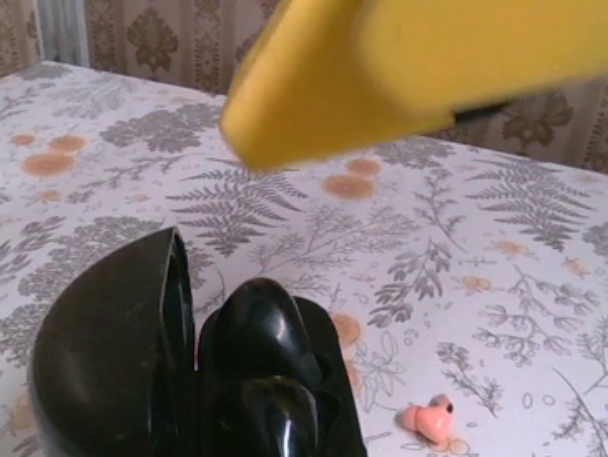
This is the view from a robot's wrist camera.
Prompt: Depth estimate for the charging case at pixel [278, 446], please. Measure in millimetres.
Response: roughly 65 millimetres

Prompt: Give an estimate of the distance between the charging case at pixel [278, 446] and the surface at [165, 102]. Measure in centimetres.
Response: roughly 61.2 centimetres

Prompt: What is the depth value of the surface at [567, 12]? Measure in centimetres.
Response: roughly 8.0 centimetres

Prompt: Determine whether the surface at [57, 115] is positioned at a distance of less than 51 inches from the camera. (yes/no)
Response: yes

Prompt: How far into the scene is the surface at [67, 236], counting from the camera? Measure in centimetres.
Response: roughly 42.1 centimetres

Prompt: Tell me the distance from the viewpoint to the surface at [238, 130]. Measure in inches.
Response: roughly 5.9 inches

